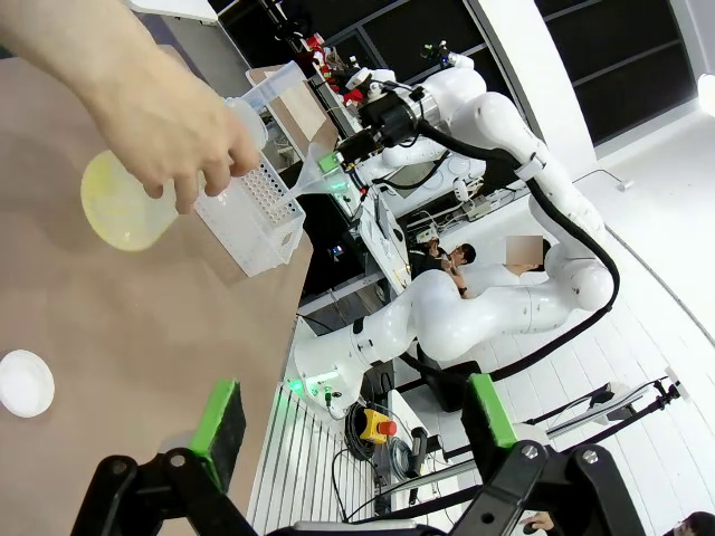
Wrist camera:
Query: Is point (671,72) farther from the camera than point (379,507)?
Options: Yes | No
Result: Yes
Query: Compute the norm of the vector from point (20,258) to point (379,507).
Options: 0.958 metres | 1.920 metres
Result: 0.958 metres
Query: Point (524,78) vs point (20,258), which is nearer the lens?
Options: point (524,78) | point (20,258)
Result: point (20,258)
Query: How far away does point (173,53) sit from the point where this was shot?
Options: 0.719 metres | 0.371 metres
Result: 0.719 metres
